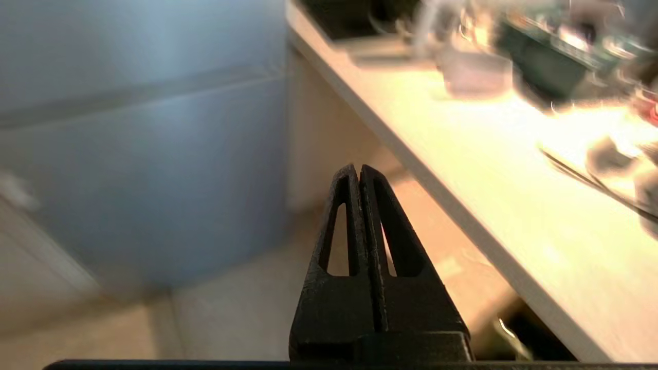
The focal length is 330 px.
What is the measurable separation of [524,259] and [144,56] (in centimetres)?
69.9

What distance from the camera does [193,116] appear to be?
2.459 ft

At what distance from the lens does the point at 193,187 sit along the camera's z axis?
0.902 metres

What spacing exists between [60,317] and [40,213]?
0.606 metres

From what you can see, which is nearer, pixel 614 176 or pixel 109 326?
pixel 614 176

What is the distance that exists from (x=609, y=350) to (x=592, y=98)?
0.547 m

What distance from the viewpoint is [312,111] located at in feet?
3.281

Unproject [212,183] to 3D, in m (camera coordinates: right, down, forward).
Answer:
(-0.319, -0.004, 0.925)

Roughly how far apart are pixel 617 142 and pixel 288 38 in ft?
2.204

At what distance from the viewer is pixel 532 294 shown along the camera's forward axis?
0.412 meters

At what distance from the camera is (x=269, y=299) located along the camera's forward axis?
4.012ft

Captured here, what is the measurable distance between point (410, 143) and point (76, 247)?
867mm

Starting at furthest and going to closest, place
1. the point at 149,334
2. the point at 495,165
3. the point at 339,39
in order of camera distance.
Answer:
the point at 149,334 > the point at 339,39 > the point at 495,165

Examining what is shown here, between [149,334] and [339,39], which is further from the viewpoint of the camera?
[149,334]

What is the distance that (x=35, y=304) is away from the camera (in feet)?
3.451

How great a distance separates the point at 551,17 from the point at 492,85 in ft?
0.715

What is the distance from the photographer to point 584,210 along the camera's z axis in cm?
49.5

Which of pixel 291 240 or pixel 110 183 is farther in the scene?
pixel 291 240

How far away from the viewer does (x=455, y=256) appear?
1406mm

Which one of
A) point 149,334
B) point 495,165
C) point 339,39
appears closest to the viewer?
point 495,165

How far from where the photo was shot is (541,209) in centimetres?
48.5

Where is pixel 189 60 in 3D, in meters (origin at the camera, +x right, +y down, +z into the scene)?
(-0.271, -0.244, 0.656)

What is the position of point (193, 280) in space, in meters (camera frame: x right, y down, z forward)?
(-0.495, 0.354, 1.231)
